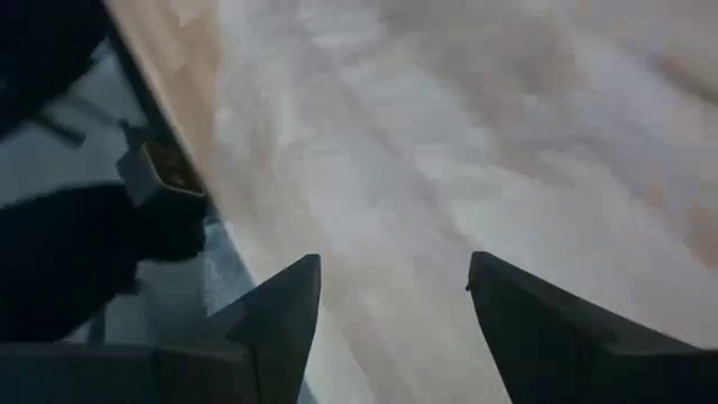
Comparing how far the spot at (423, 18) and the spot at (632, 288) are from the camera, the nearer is the spot at (632, 288).
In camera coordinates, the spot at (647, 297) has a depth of 0.20 m.
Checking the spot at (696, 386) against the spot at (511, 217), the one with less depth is the spot at (696, 386).
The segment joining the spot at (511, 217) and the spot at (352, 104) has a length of 0.14 m.
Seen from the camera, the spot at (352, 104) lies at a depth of 0.27 m.
